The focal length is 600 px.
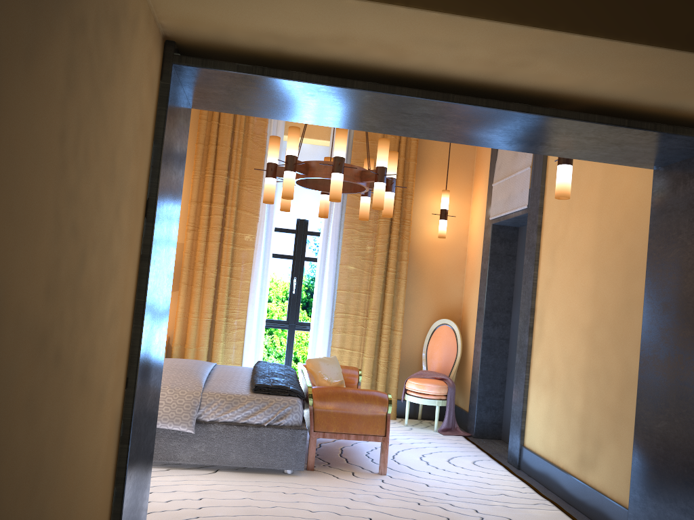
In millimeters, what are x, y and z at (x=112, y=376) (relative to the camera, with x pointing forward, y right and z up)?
(2069, -809, -359)

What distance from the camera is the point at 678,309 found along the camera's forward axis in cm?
293

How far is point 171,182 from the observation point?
8.54 ft

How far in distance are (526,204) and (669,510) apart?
298cm

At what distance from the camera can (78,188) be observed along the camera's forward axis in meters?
1.53

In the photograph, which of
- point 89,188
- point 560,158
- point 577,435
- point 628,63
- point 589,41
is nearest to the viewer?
point 89,188

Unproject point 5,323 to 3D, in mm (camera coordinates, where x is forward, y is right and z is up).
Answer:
(1180, -670, -100)

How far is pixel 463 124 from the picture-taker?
9.07ft

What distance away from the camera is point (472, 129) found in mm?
2834

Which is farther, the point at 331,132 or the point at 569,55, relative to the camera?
the point at 331,132

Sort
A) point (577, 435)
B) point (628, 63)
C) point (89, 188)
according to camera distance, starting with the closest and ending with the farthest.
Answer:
point (89, 188), point (628, 63), point (577, 435)

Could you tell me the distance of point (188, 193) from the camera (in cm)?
651

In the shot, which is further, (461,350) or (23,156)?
(461,350)

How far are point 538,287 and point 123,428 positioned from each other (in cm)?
366

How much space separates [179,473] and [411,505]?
5.01 feet

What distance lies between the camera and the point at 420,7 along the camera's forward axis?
1.92m

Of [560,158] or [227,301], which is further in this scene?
[227,301]

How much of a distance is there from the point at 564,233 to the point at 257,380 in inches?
102

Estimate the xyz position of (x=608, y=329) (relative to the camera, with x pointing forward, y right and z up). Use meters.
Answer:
(3.90, 1.70, -0.37)

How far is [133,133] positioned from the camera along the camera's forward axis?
6.61ft

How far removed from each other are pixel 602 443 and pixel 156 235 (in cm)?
306

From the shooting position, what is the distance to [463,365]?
6.64 metres

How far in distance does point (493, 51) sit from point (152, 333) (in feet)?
5.70
